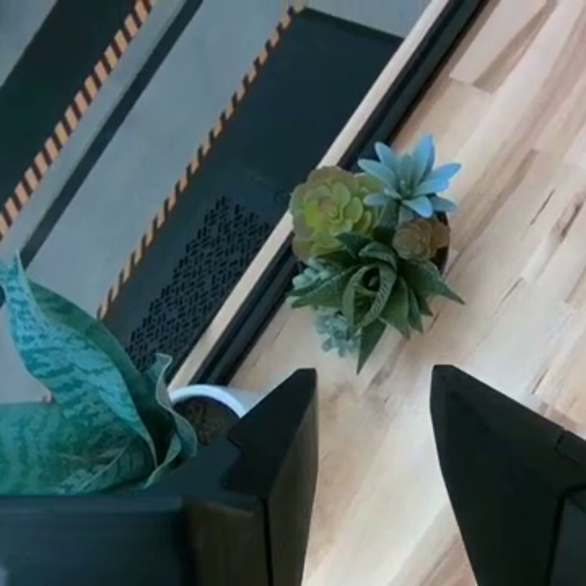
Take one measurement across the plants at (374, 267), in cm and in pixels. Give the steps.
Real size ≈ 10.8 cm
Edges: (372, 158), (377, 345)
Apparent size = √((377 - 372)² + (345 - 158)²) = 187 px
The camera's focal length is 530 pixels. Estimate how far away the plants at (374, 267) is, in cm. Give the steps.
Depth = focal length · real size / apparent size = 530 · 10.8 / 187 = 30.6 cm
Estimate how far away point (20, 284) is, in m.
0.22
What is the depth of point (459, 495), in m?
0.09
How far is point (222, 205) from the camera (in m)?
0.80
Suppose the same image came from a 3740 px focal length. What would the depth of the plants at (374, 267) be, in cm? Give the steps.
Depth = focal length · real size / apparent size = 3740 · 10.8 / 187 = 216.0 cm
